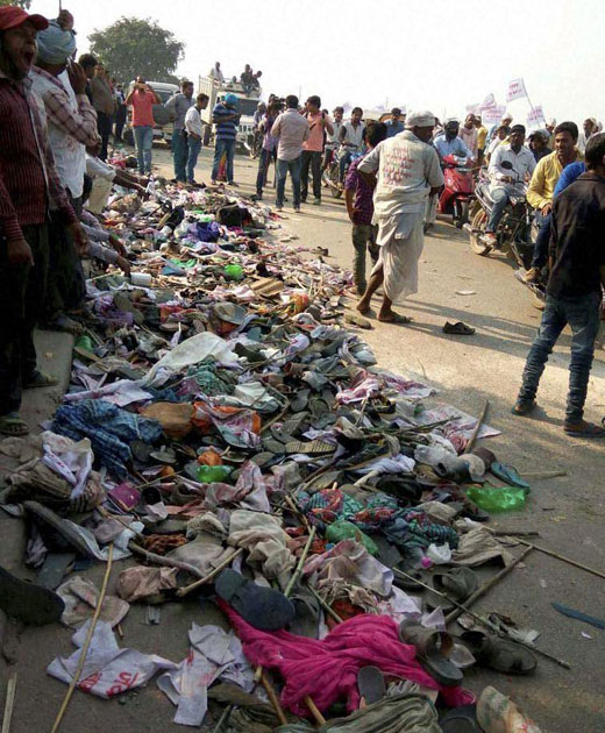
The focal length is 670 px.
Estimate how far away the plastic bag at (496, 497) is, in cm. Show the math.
Edge pixels: (466, 493), (526, 497)
Physical size ≈ 37.3 cm
Size in the image = √((526 - 466)² + (497 - 493)²) = 60 px
Depth = focal length × physical size / size in the image = 670 × 37.3 / 60 = 416.5 cm
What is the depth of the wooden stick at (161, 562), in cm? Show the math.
Edge pixels: (128, 546), (203, 577)
Physical size ≈ 37.3 cm
Size in the image = √((203 - 128)² + (577 - 546)²) = 81 px
Depth = focal length × physical size / size in the image = 670 × 37.3 / 81 = 308.5 cm
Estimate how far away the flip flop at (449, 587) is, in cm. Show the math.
Edge pixels: (429, 582), (478, 582)
Physical size ≈ 23.9 cm
Size in the image = 478 - 429 = 49 px
Depth = focal length × physical size / size in the image = 670 × 23.9 / 49 = 326.8 cm
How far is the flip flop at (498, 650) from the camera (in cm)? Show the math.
Edge pixels: (460, 639), (537, 663)
Physical size ≈ 34.0 cm
Size in the image = √((537 - 460)² + (663 - 639)²) = 81 px
Depth = focal length × physical size / size in the image = 670 × 34.0 / 81 = 281.2 cm
